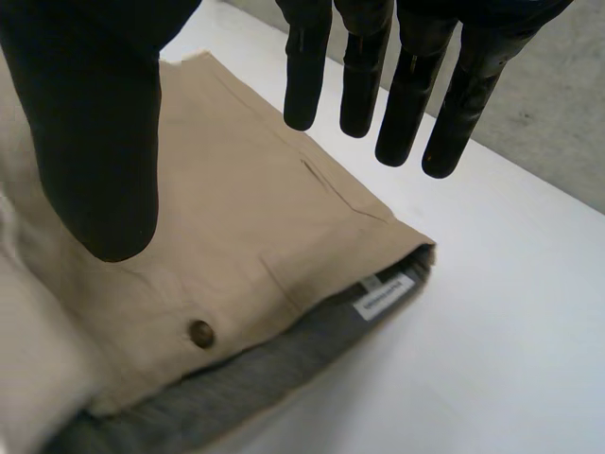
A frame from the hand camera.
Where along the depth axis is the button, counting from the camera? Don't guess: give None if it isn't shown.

around 24.7 centimetres

